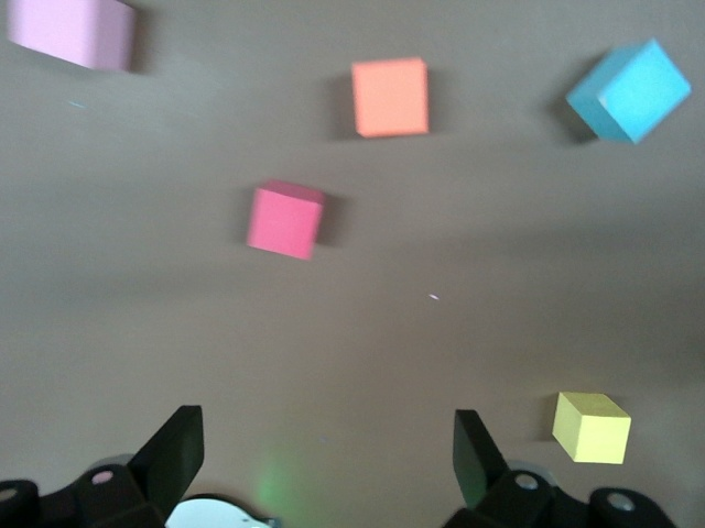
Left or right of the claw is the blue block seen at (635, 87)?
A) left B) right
B
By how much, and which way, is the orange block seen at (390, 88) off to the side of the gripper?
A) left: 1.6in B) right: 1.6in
B
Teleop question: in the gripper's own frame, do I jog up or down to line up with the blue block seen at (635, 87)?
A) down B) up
B
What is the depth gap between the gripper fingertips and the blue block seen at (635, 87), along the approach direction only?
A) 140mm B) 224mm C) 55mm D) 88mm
B
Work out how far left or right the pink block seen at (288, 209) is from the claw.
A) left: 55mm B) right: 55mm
A
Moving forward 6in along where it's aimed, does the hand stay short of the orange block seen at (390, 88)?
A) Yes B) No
A
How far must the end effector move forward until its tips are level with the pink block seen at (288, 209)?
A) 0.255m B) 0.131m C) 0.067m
A
